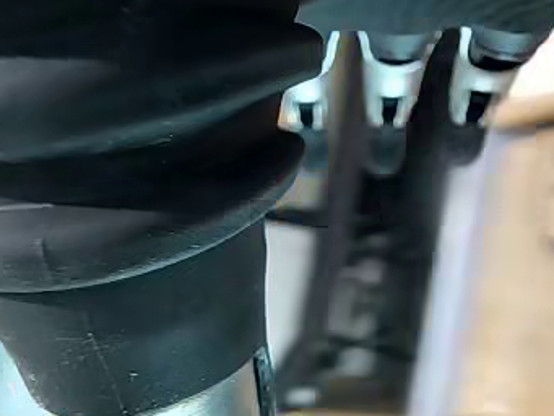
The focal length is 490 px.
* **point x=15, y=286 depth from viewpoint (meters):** 0.064
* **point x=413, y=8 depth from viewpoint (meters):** 0.083
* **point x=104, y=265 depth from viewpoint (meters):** 0.062
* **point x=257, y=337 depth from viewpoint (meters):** 0.092
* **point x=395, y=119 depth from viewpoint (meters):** 0.162
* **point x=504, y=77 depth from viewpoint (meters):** 0.129
